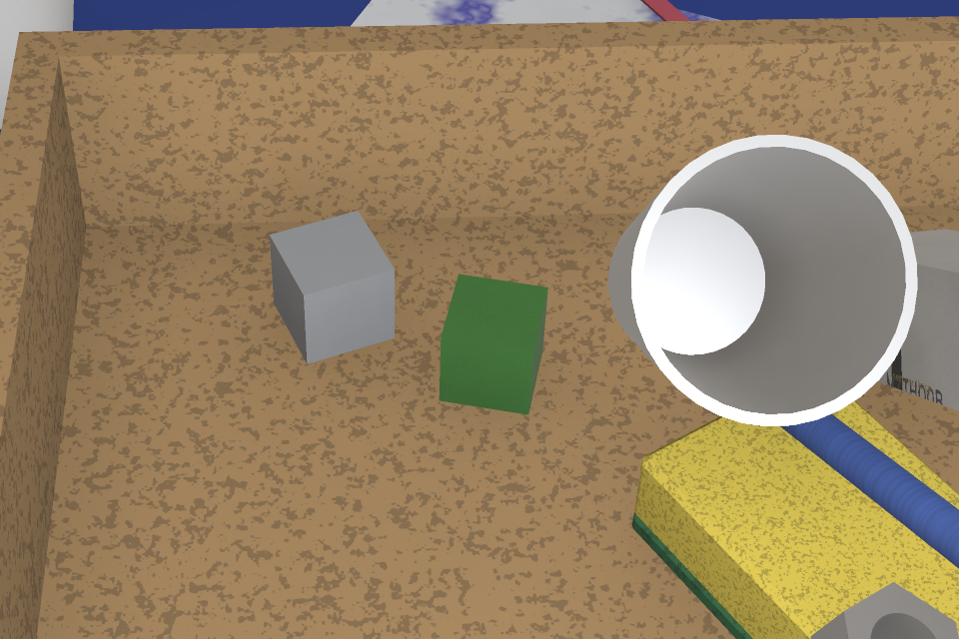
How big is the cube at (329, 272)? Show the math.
True size ≈ 4.3 cm
Edge pixels: (315, 223), (353, 350)
Apparent size = √((353 - 315)² + (350 - 223)²) = 133 px
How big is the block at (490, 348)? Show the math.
True size ≈ 4.0 cm
Edge pixels: (481, 406), (501, 281)
Apparent size = √((501 - 481)² + (406 - 281)²) = 127 px
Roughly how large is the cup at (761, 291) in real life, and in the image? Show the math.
True size ≈ 7.2 cm
Edge pixels: (668, 378), (879, 182)
Apparent size = √((879 - 668)² + (378 - 182)²) = 288 px
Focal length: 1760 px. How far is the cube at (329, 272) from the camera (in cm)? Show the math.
Depth = focal length × true size / apparent size = 1760 × 4.3 / 133 = 56.9 cm
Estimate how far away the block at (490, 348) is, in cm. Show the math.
Depth = focal length × true size / apparent size = 1760 × 4.0 / 127 = 55.4 cm
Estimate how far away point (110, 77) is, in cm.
56.4
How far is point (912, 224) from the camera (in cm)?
62.4
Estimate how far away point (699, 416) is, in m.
0.554
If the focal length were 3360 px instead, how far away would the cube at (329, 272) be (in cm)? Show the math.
Depth = focal length × true size / apparent size = 3360 × 4.3 / 133 = 108.6 cm
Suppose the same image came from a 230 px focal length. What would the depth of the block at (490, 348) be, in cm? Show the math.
Depth = focal length × true size / apparent size = 230 × 4.0 / 127 = 7.2 cm
